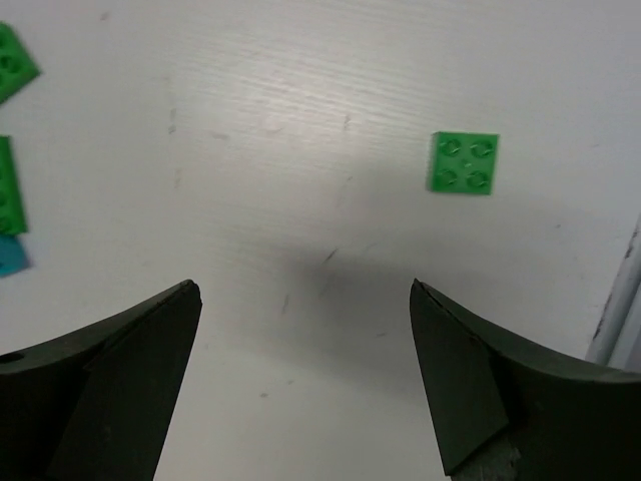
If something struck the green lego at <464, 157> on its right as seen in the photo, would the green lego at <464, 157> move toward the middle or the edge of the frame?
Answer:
The middle.
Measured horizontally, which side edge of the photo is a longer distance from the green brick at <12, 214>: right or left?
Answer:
Right.
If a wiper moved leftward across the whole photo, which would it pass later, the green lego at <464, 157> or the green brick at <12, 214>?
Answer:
The green brick.
